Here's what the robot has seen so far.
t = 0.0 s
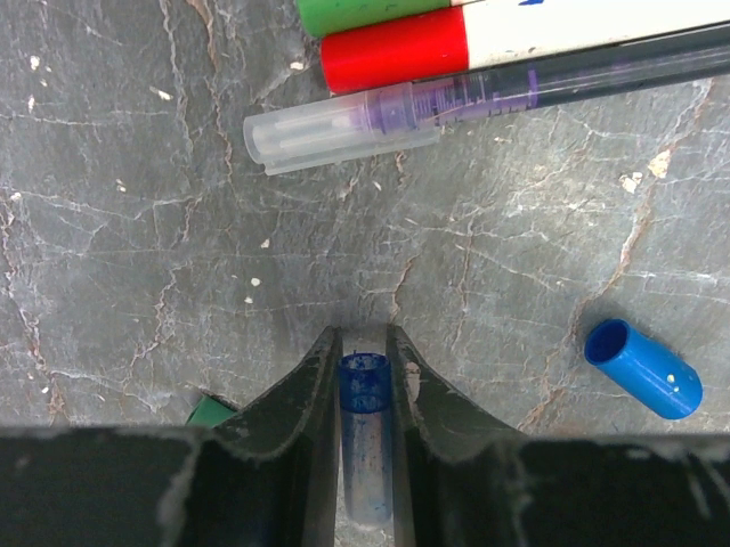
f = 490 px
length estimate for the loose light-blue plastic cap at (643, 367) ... 3.4 cm
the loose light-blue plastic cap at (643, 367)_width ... 1.6 cm
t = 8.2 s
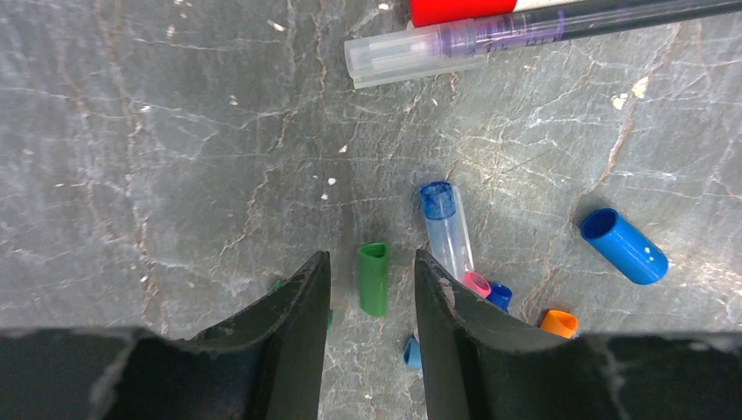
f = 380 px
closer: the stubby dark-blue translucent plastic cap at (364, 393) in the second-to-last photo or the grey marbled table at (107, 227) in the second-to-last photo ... the stubby dark-blue translucent plastic cap
